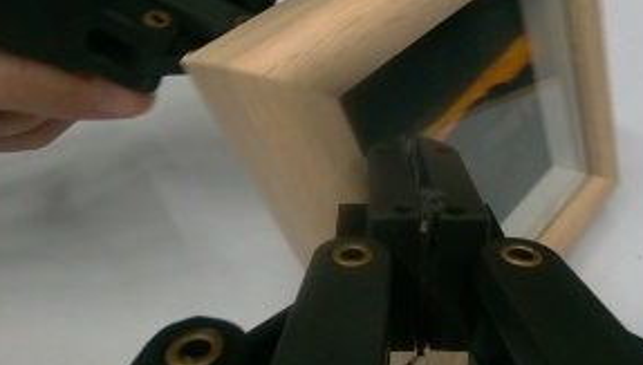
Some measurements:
3D dist point (547, 198) to point (384, 254) (mm): 126
direct distance point (581, 222)–point (451, 256) (mm): 116
point (424, 325) distance from point (182, 220) (mm): 156
which farther point (424, 325) or point (581, 222): point (581, 222)
point (451, 256)/point (182, 220) closer to camera: point (451, 256)
relative depth point (547, 198) wrt point (373, 92) (mm): 68
range to point (384, 254) (mm): 71
